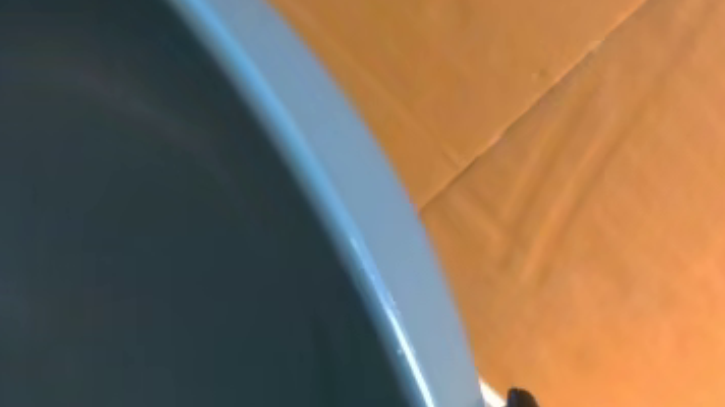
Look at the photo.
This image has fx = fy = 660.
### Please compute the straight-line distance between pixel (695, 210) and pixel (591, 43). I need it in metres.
0.138 metres

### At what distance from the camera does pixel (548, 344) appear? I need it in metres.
0.523 metres

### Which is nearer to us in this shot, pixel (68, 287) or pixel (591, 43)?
pixel (68, 287)

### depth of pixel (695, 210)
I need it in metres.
0.431 metres

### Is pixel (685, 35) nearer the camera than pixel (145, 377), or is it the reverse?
pixel (145, 377)

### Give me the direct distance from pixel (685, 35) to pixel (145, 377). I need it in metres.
0.376 metres

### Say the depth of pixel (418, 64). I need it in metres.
0.472 metres

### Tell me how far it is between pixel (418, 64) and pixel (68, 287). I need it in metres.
0.358 metres

